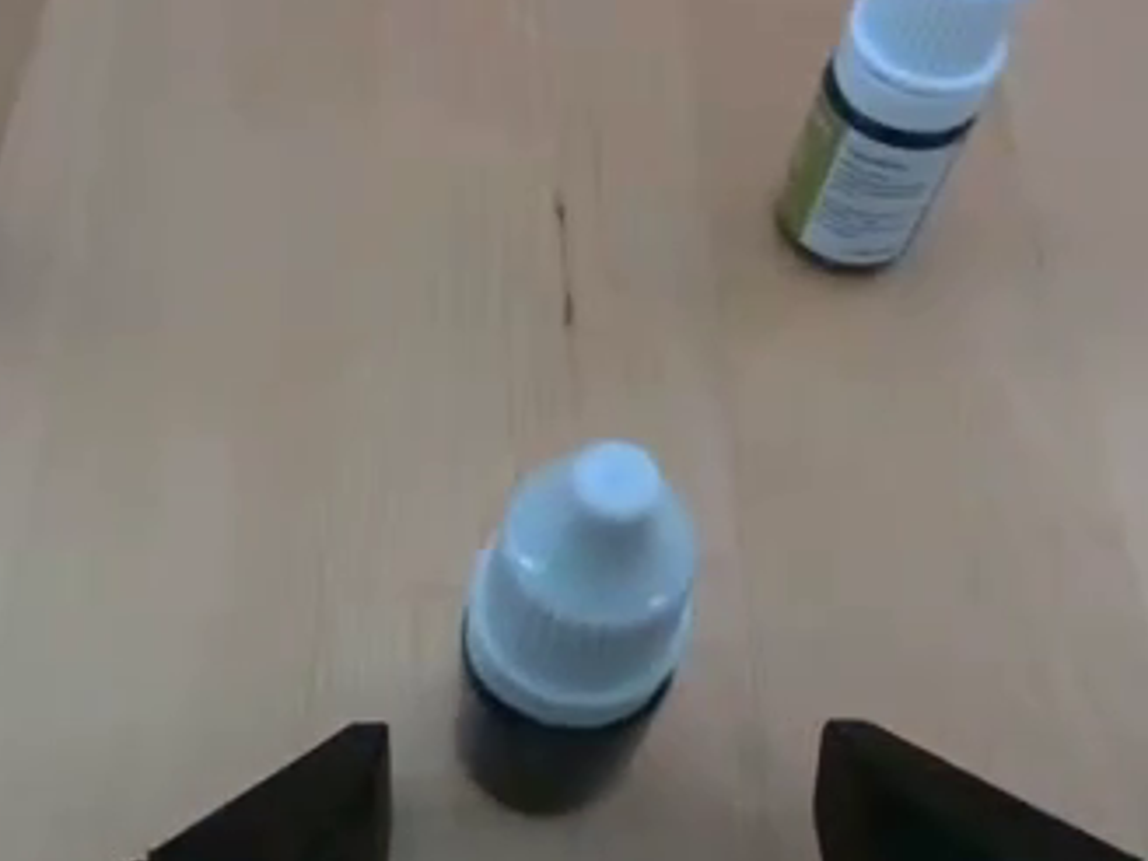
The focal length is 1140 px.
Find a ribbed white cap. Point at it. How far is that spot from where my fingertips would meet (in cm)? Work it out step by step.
Where the fingertips would meet: at (619, 773), depth: about 11.0 cm
Ribbed white cap: at (936, 15), depth: about 11.9 cm
Ahead = object depth - fingertip depth = 11.9 - 11.0 = 0.9 cm
Right of the fingertips: about 3.5 cm
Down from the fingertips: about -7.8 cm
Distance = sqrt(ahead^2 + right^2 + down^2) = sqrt(0.9^2 + 3.5^2 + (-7.8)^2) = 8.6 cm
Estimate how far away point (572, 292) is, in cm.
14.4
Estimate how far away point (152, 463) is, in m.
0.128
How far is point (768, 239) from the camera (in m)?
0.151
